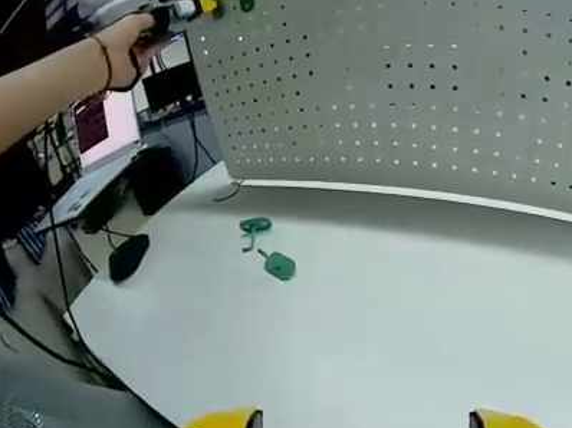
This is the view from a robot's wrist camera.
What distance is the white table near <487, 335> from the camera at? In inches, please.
7.5 inches
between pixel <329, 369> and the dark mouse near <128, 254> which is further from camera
the dark mouse near <128, 254>
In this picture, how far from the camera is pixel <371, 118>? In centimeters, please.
36.5 centimeters
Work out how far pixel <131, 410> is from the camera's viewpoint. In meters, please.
0.240 meters
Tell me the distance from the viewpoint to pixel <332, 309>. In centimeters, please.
26.8 centimeters
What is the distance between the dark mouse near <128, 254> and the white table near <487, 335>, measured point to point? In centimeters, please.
50.1 centimeters
